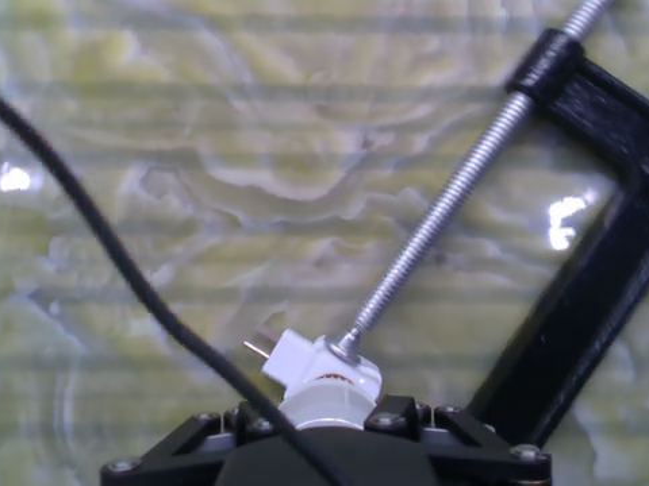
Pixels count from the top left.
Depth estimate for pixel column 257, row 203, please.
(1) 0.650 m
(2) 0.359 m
2
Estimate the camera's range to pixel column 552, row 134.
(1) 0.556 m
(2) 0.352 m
2
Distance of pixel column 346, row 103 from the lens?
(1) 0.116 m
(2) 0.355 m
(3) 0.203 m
2
